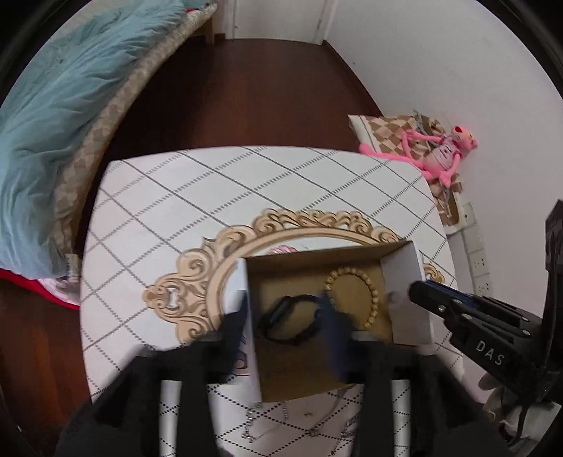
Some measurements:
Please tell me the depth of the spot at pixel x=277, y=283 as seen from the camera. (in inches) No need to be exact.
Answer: It's 9 inches away.
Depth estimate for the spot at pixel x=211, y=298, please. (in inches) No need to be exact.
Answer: Roughly 9 inches.
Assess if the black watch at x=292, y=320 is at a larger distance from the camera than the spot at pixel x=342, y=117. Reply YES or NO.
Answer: NO
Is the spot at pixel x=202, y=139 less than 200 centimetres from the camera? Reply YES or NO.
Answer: YES
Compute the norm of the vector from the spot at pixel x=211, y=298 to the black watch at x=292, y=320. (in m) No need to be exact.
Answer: Just about 0.09 metres.
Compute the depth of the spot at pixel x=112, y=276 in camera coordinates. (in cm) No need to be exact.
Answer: About 21 centimetres from the camera.
